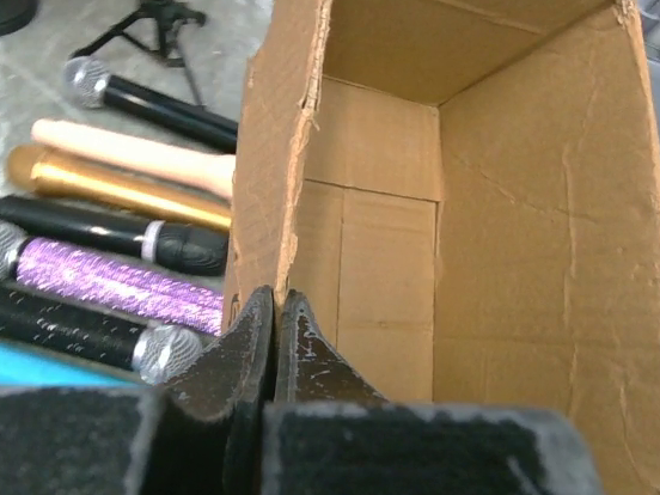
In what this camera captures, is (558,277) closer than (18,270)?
Yes

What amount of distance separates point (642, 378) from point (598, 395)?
2.0cm

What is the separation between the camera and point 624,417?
0.679ft

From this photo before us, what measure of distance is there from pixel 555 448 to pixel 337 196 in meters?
0.263

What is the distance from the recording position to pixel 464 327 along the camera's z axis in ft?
0.947

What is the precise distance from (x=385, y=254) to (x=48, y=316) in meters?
0.275

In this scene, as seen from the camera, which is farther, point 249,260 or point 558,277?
point 558,277

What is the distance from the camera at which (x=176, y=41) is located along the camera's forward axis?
1.977 feet

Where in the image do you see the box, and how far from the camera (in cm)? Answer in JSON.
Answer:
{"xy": [518, 189], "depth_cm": 26.8}

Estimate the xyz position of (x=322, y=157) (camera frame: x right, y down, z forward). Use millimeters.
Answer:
(-5, -51, 292)

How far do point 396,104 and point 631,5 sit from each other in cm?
12.7

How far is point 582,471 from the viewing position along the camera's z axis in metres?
0.033

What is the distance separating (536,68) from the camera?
0.855ft

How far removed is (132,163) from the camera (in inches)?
19.25

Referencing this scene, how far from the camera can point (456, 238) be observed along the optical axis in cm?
30.3

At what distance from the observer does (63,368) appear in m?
0.385

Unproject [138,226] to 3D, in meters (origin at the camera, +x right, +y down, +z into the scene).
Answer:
(-0.170, -0.019, 0.448)

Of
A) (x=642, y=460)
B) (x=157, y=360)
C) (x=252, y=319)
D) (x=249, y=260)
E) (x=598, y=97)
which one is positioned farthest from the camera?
(x=157, y=360)
